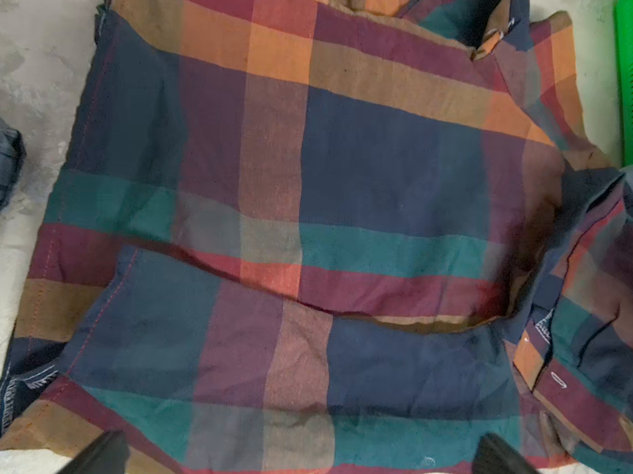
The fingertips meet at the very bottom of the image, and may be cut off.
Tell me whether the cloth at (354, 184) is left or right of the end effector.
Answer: right
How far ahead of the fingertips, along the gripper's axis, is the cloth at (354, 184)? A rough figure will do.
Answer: approximately 236 millimeters
